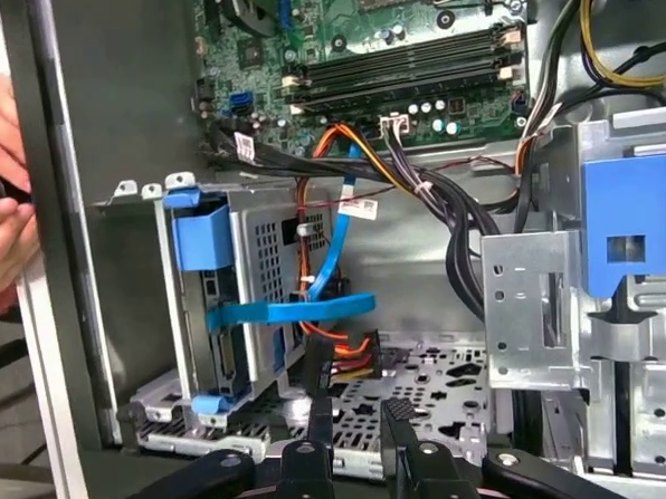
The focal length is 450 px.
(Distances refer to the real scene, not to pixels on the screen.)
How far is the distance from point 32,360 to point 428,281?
0.46 metres

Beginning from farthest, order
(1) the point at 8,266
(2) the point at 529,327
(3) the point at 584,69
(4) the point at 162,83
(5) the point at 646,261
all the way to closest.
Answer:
(1) the point at 8,266, (4) the point at 162,83, (3) the point at 584,69, (2) the point at 529,327, (5) the point at 646,261

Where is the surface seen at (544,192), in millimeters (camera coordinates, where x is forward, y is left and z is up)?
(236, -113, 30)

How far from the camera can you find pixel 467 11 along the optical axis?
0.29 meters

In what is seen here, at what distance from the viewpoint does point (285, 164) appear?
27.5 centimetres

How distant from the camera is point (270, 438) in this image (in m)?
0.21

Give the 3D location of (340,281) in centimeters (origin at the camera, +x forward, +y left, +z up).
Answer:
(32.6, -0.5, -2.4)

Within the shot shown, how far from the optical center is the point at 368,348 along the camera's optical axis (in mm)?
210

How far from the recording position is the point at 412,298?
13.69 inches

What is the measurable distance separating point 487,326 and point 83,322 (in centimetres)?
20.0

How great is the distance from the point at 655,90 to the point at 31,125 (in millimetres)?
320

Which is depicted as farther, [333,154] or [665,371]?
[333,154]

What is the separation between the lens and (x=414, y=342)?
1.143 feet

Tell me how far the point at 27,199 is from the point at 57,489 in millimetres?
354

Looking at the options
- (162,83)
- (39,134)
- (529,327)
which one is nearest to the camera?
(529,327)

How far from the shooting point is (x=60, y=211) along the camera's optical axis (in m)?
0.22

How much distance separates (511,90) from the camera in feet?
0.94

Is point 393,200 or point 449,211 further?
point 393,200

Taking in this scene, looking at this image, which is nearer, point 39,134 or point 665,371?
point 665,371

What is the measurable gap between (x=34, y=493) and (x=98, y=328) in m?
0.64

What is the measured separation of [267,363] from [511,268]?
141mm

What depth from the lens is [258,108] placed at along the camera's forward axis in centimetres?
34.7

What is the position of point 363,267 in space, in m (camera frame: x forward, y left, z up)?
(0.357, -0.025, -0.014)
